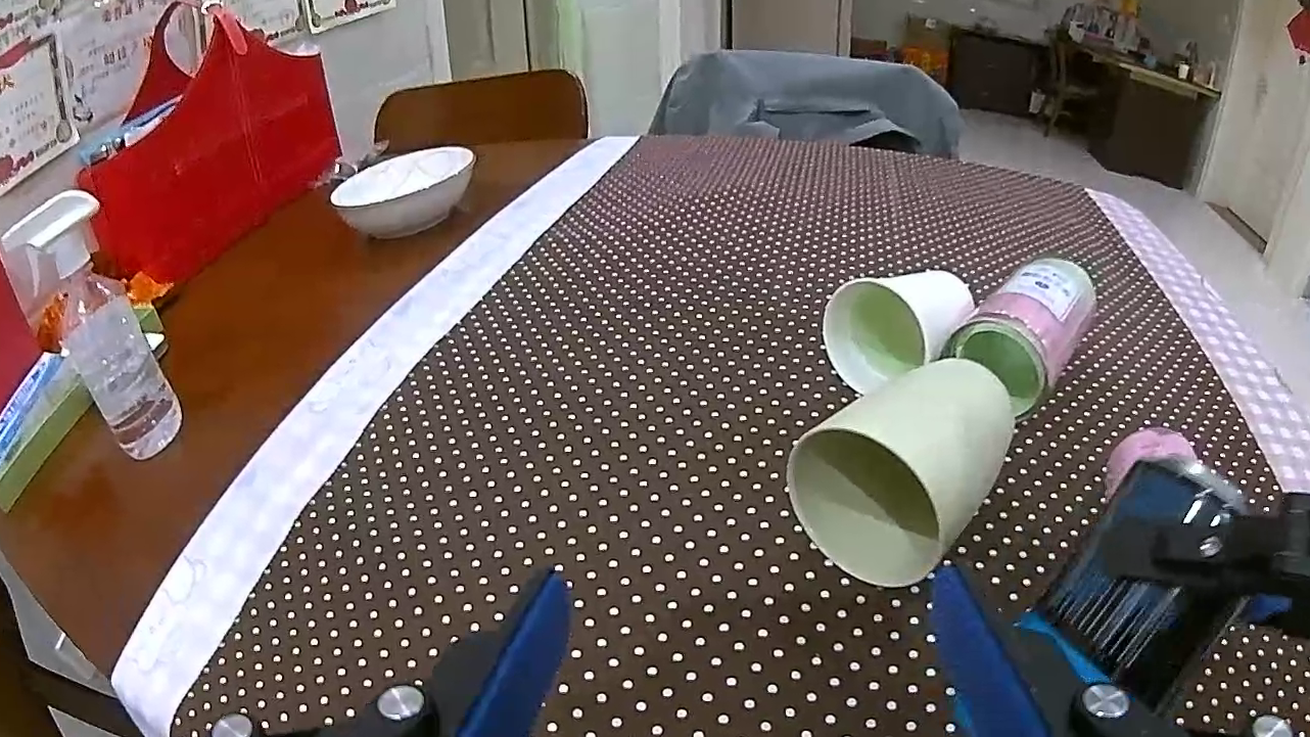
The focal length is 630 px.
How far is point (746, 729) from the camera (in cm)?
21.9
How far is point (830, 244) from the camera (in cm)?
53.3
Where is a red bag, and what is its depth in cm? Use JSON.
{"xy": [245, 137], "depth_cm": 58.3}
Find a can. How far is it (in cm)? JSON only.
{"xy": [1029, 326], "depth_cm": 32.9}
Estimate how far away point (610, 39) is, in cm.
205.3
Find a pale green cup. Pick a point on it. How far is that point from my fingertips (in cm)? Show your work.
Where the fingertips would meet: pixel (747, 577), depth ≈ 13.1 cm
Pale green cup: pixel (887, 484), depth ≈ 30.0 cm
Ahead = object depth - fingertip depth = 30.0 - 13.1 = 16.9 cm
Right of the fingertips ≈ 6.8 cm
Down from the fingertips ≈ 0.0 cm
Total distance = sqrt(ahead^2 + right^2 + down^2) = sqrt(16.9^2 + 6.8^2 + 0.0^2) = 18.2 cm
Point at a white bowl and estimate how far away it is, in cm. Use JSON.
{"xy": [393, 211], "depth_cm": 53.2}
